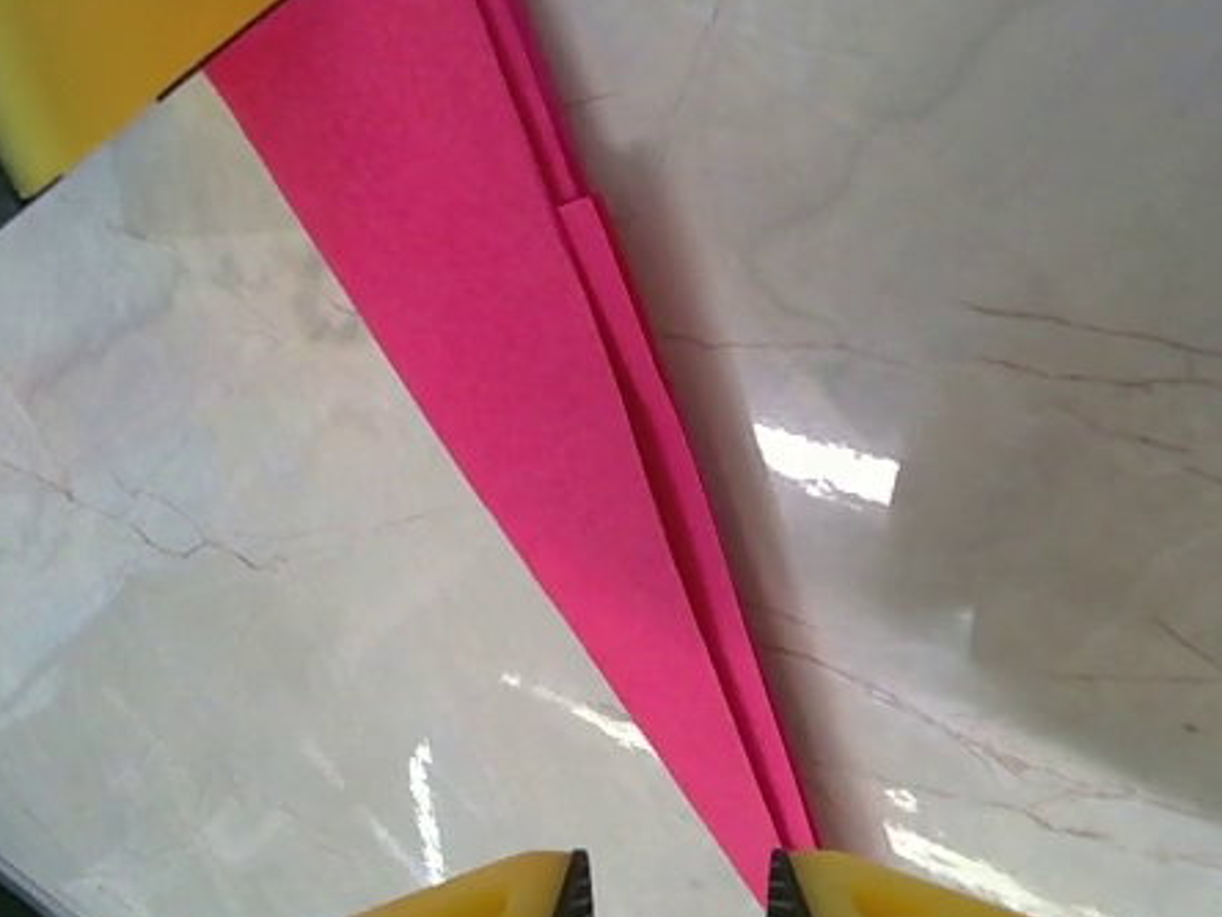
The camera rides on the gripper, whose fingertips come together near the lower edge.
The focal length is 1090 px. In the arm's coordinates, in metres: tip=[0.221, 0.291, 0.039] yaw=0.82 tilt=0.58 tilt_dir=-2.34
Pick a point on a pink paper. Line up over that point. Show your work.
Pink paper: pixel (389, 95)
Where the gripper would land: (835, 716)
Gap right in the image ≈ -0.052 m
Gap up in the image ≈ 0.061 m
Image right, in the arm's axes = (cos(yaw), sin(yaw)) = (cos(0.82), sin(0.82)) = (0.682, 0.731)
Image up, in the arm's axes = (-sin(yaw), cos(yaw)) = (-0.731, 0.682)
Move = gap right * image right + gap up * image up = -0.052 * (0.682, 0.731) + 0.061 * (-0.731, 0.682) = (-0.080, 0.004) m
Target = tip + move = (0.221, 0.291) + (-0.080, 0.004) = (0.141, 0.295) m
Distance to move = sqrt((-0.080)^2 + 0.004^2) = 0.080 m
Lined up to begin with (within 0.02 m)? 0.080 >= 0.02, so no
